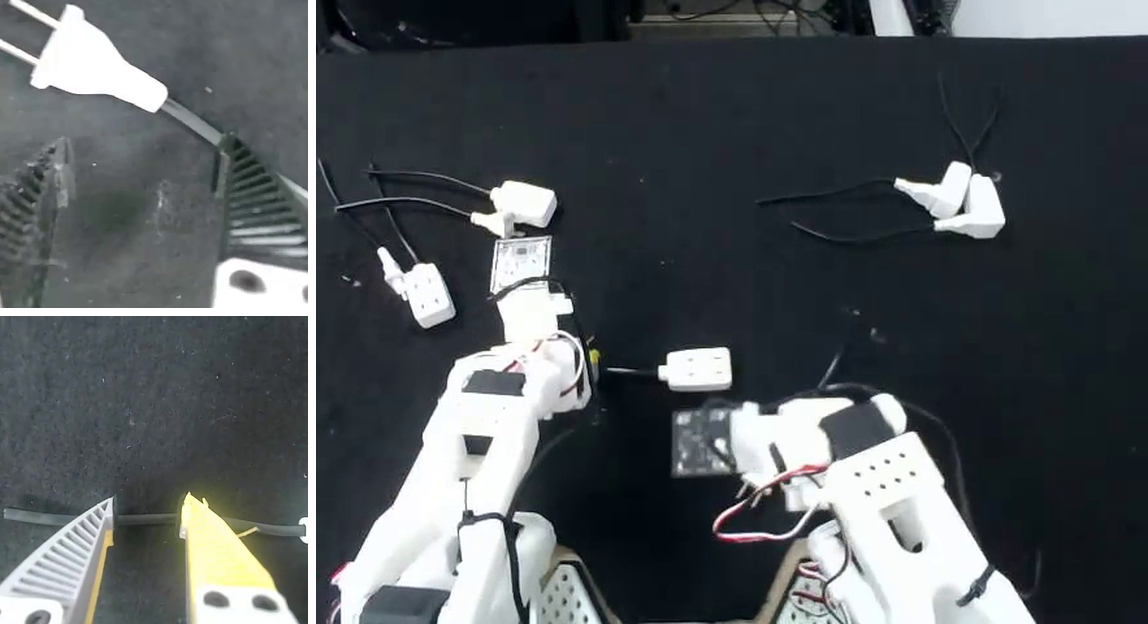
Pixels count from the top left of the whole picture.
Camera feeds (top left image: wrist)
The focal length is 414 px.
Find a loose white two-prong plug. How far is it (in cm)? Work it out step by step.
Position in the image: (89, 61)
Opposite edges: (73, 93), (88, 22)
Span in pixels = sqrt((88 - 73)^2 + (93 - 22)^2) = 73 px
True span ≈ 2.3 cm
Distance = focal length * true span / span in pixels = 414 * 2.3 / 73 = 13.0 cm
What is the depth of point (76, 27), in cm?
12.3
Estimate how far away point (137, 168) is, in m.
0.15
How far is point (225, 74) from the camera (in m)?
0.14
